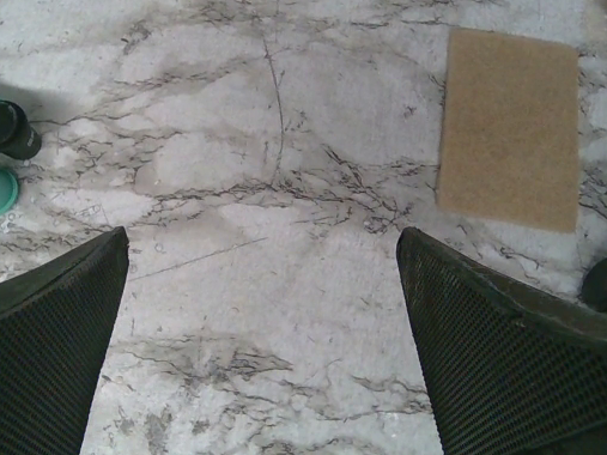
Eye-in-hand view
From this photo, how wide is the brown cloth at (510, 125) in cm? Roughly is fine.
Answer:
10
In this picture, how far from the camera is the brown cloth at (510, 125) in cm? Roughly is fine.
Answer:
35
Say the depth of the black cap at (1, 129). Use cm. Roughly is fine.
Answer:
30
